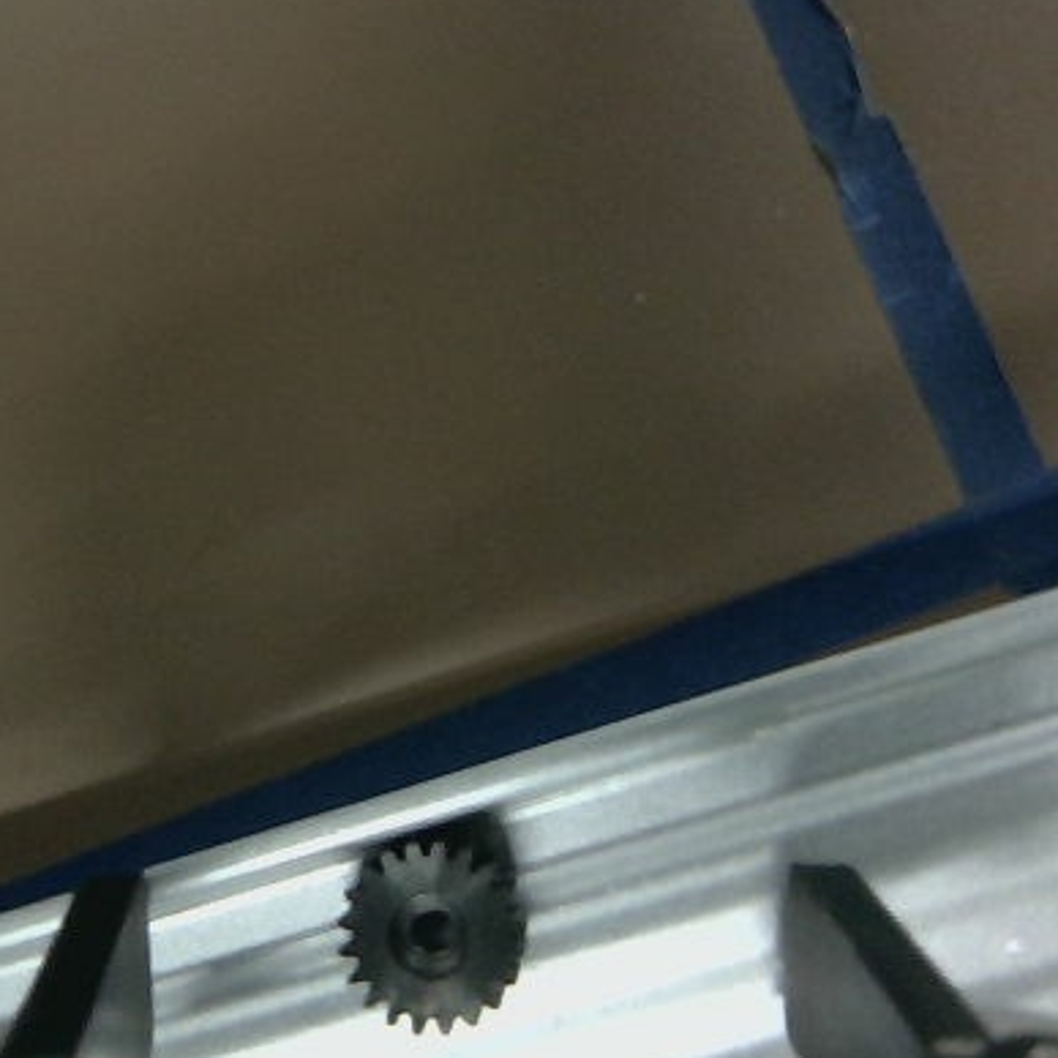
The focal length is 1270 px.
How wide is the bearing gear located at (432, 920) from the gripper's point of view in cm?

It measures about 2.1 centimetres.

